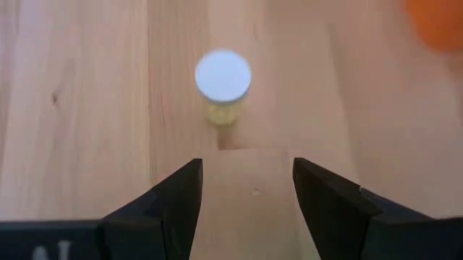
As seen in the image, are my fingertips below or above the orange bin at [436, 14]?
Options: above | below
below
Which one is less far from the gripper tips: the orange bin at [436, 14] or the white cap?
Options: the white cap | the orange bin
the white cap
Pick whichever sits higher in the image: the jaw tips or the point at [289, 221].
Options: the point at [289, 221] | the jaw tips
the jaw tips
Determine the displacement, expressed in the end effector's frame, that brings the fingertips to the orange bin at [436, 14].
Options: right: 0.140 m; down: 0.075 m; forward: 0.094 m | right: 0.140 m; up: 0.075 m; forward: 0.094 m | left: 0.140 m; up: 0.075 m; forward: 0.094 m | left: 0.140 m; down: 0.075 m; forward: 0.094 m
right: 0.140 m; up: 0.075 m; forward: 0.094 m
